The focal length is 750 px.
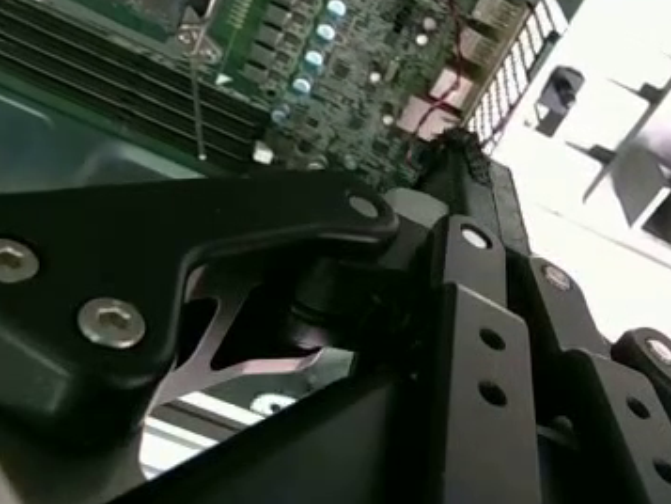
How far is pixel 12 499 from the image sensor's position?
0.071m

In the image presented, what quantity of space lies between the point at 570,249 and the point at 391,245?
32.0 centimetres

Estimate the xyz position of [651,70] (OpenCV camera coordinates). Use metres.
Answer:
(0.156, -0.090, 0.351)

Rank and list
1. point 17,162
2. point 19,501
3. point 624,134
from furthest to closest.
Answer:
1. point 624,134
2. point 17,162
3. point 19,501

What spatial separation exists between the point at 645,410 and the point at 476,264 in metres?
0.033

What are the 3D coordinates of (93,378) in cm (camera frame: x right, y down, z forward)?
(-2.2, 1.2, 7.2)

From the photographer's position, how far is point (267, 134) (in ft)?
1.181

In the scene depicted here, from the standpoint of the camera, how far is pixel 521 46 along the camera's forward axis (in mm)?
287

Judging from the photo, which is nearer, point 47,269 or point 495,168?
point 47,269

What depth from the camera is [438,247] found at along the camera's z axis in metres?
0.115

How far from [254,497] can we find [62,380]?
0.021 m

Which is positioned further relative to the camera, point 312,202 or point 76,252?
point 312,202

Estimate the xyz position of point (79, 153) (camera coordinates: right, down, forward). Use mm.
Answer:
(-122, -48, 370)

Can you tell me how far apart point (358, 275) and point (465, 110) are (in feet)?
0.759

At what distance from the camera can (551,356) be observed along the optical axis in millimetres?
105

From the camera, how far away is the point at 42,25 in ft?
1.180

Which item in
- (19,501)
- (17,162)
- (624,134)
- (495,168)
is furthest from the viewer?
(624,134)

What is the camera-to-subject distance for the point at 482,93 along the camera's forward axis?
0.312 metres

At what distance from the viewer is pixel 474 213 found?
135 millimetres

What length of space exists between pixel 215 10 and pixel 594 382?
294 mm

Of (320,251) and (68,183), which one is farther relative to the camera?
(68,183)

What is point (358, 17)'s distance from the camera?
339mm

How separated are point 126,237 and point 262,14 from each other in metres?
0.276
